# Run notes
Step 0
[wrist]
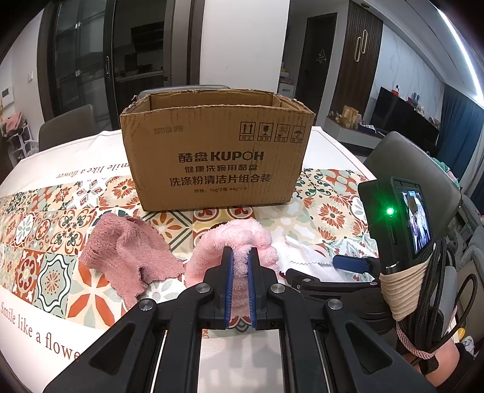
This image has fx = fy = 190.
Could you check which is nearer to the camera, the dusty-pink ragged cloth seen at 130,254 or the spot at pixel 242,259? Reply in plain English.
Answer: Pretty sure it's the spot at pixel 242,259.
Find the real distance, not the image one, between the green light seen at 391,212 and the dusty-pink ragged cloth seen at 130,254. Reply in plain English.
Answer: It comes to 24.4 centimetres.
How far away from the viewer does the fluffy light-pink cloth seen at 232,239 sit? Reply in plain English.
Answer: Roughly 12.2 centimetres.
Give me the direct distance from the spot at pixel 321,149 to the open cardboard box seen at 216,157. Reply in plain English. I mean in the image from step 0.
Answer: Roughly 39.2 centimetres.
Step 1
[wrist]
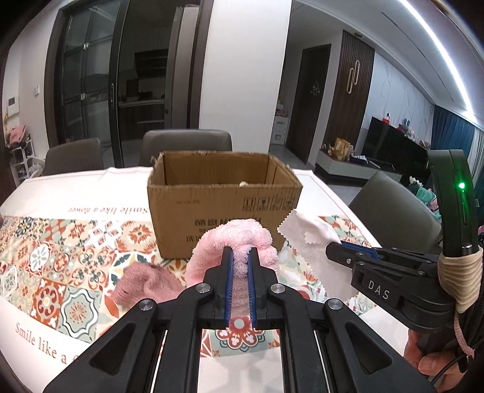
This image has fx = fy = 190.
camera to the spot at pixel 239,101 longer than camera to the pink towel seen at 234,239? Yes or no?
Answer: Yes.
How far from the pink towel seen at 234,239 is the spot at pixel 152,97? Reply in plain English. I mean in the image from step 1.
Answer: I'd say 381.0 centimetres.
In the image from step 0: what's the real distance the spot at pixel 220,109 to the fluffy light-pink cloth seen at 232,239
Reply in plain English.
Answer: That's roughly 13.5 centimetres.
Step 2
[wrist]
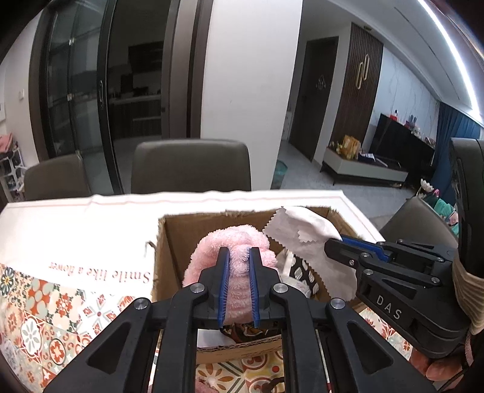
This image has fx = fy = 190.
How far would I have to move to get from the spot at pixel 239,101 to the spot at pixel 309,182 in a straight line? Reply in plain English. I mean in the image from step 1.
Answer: 96.9 centimetres
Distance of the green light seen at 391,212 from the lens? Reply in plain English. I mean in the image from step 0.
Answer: 8.3 centimetres from the camera.
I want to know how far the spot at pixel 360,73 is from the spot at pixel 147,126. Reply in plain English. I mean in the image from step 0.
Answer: 290.1 centimetres or so.
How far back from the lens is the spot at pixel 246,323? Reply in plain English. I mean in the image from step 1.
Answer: Depth: 23.9 centimetres.
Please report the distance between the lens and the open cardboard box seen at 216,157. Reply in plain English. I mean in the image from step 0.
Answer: I'd say 21.6 centimetres.
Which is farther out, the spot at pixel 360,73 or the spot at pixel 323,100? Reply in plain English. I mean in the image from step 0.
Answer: The spot at pixel 323,100, it's more distant.
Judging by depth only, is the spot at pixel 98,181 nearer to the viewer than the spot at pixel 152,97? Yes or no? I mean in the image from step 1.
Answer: Yes.
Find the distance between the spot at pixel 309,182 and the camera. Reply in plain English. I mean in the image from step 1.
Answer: The spot at pixel 309,182 sits about 65.9 centimetres away.
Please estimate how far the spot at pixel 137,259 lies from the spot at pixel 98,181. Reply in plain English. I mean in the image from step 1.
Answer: I get 40.0 centimetres.
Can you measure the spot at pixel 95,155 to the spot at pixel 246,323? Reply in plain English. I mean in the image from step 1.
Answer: Close to 79.5 centimetres.
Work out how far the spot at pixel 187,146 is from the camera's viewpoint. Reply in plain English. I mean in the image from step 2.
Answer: 52.4 centimetres.
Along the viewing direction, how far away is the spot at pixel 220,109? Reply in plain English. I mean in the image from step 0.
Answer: Depth: 17.6 centimetres.
